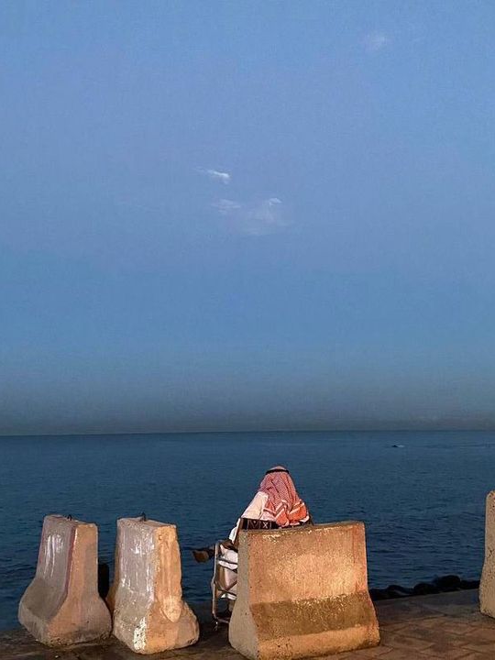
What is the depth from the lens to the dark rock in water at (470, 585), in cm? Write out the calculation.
Edges: (459, 584), (479, 584)
Real size across the line of sight ≈ 33.7 cm
Size in the image = 479 − 459 = 20 px
Focal length ≈ 740 px
Distance from the camera = focal length × real size ÷ size in the image = 740 × 33.7 ÷ 20 = 1246.9 cm
